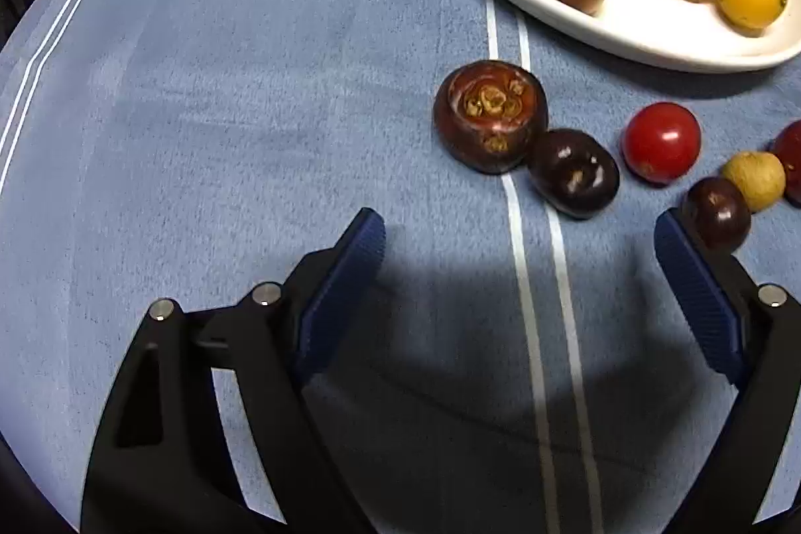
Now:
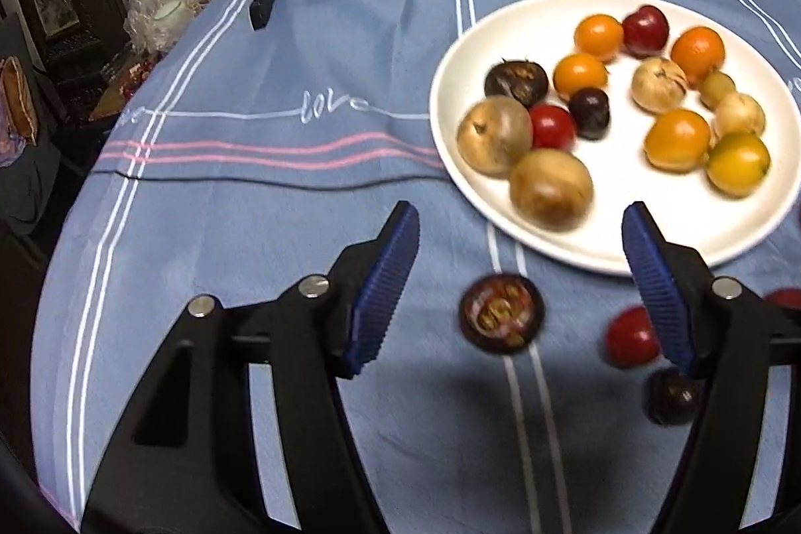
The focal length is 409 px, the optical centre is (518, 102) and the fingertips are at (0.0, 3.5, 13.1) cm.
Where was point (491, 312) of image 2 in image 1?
[483, 102]
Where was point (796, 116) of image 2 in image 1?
out of view
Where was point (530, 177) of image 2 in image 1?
out of view
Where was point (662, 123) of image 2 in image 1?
out of view
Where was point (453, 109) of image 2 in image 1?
out of view
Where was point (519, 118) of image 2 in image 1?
out of view
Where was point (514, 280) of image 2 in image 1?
[513, 70]
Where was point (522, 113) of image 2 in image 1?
out of view
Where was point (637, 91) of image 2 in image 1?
out of view
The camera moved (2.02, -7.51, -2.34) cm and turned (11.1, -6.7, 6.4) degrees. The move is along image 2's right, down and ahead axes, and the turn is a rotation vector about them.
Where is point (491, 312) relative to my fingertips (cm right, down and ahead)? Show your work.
In image 1: (483, 102)
Lens distortion: too large to triangulate
Estimated depth ≈ 16.8 cm
Right of the camera ≈ -1.2 cm
Down from the camera ≈ 9.6 cm
Offset = (right, down, depth) − fingertips = (-1.2, 9.6, 16.8) − (0.0, 3.5, 13.1) = (-1.2, 6.1, 3.7) cm
Between the fingers? no
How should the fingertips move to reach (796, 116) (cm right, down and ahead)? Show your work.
In image 1: out of view, so can't triangulate
Estimated depth ≈ 23.8 cm
Right of the camera ≈ 19.4 cm
Down from the camera ≈ 1.0 cm
Offset = (right, down, depth) − fingertips = (19.4, 1.0, 23.8) − (0.0, 3.5, 13.1) = (19.4, -2.5, 10.7) cm
Between the fingers? no
